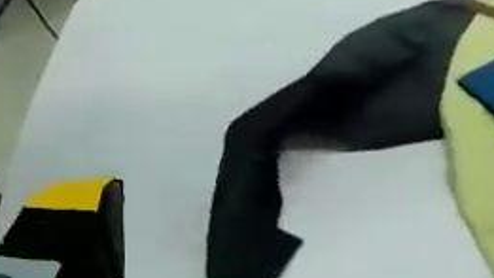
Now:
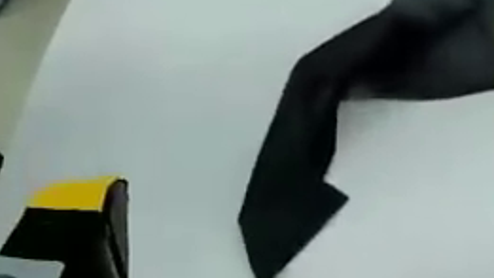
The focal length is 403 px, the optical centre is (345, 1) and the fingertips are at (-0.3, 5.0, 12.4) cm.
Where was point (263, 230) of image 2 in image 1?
[227, 273]
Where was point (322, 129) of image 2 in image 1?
[269, 178]
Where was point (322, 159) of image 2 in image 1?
[273, 205]
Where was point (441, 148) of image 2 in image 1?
[379, 197]
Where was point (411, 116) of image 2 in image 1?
[347, 166]
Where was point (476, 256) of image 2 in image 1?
out of view
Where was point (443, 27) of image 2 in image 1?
[379, 79]
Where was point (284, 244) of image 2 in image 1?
out of view
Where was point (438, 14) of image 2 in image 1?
[370, 67]
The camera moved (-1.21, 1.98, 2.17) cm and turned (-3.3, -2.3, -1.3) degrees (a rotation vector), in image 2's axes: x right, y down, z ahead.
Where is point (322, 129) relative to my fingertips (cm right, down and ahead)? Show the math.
In image 1: (269, 178)
Lens distortion: too large to triangulate
Depth ≈ 26.1 cm
Right of the camera ≈ -1.6 cm
Down from the camera ≈ 8.6 cm
From the fingertips = (right, down, depth) - fingertips = (-1.6, 8.6, 26.1) - (-0.3, 5.0, 12.4) = (-1.3, 3.6, 13.7) cm
Is that point where the fingertips would close? no
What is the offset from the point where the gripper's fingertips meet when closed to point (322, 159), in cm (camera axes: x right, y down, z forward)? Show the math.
In image 1: (273, 205)
Lens distortion: too large to triangulate
Depth ≈ 24.3 cm
Right of the camera ≈ -1.5 cm
Down from the camera ≈ 10.1 cm
From the fingertips = (right, down, depth) - fingertips = (-1.5, 10.1, 24.3) - (-0.3, 5.0, 12.4) = (-1.2, 5.1, 11.9) cm
Is that point where the fingertips would close? no
